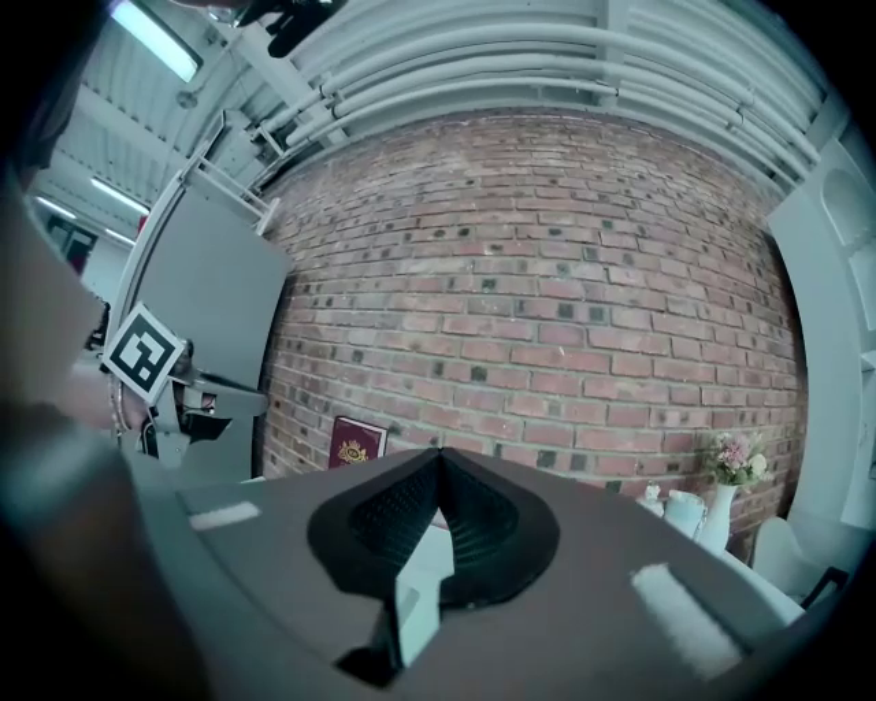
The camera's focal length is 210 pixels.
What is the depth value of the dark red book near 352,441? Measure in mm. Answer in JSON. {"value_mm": 488}
